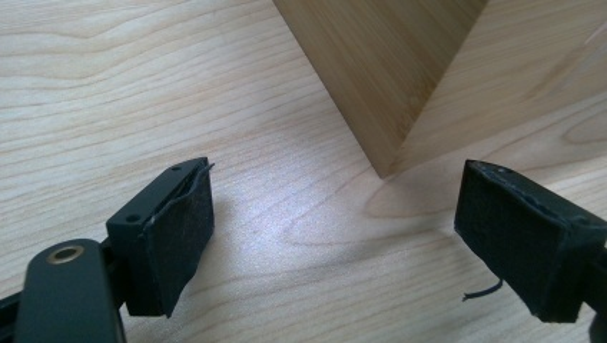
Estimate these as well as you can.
Does the box at pixel (382, 79) fall at a range of less than 20 cm from the camera? True or false? If something is missing from the image, reply unknown. Answer: true
Compute the depth of the surface at (348, 236) in camera coordinates. I need it in cm. Answer: ~10.1 cm
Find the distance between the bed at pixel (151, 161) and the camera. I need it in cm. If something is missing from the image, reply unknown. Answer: unknown
